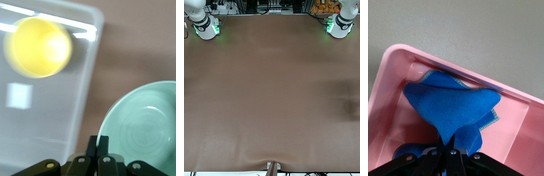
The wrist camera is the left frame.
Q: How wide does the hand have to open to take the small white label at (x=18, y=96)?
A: 1.9 inches.
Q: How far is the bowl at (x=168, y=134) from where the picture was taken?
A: 8.1 inches.
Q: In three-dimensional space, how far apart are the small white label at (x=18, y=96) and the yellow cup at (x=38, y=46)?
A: 4.0 inches.
